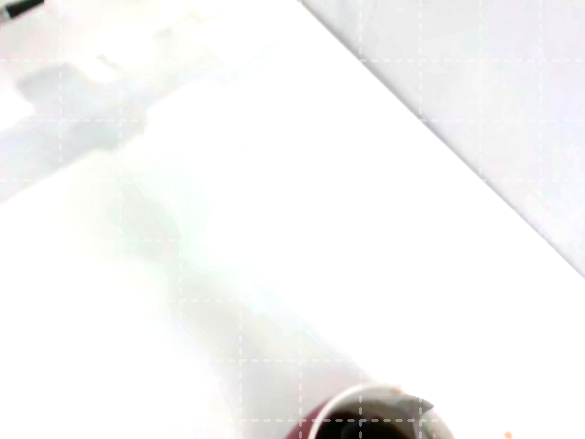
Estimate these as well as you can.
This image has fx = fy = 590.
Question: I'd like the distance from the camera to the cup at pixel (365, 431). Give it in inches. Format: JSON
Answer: {"estimate_in": 13.2}

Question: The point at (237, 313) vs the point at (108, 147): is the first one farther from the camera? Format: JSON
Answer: {"estimate": false}

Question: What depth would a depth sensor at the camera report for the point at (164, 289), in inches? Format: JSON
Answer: {"estimate_in": 15.6}

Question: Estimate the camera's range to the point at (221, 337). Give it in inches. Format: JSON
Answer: {"estimate_in": 15.1}

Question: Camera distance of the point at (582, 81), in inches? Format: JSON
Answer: {"estimate_in": 15.6}

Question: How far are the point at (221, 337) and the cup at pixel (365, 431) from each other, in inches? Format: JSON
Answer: {"estimate_in": 4.3}

